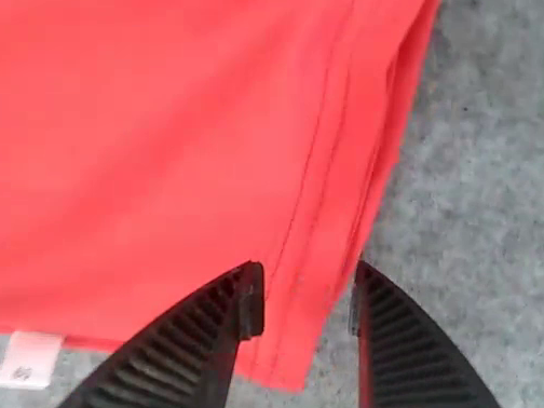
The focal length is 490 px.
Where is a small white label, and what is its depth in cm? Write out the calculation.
Pixel: (27, 361)
Opposite edges: (4, 353), (53, 369)
Apparent span = sqrt((53 - 4)**2 + (369 - 353)**2) = 52 px
True span ~ 2.0 cm
Depth = focal length * true span / apparent span = 490 * 2.0 / 52 = 18.8 cm
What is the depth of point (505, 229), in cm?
17.7
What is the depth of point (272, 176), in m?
0.164
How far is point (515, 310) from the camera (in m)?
0.193
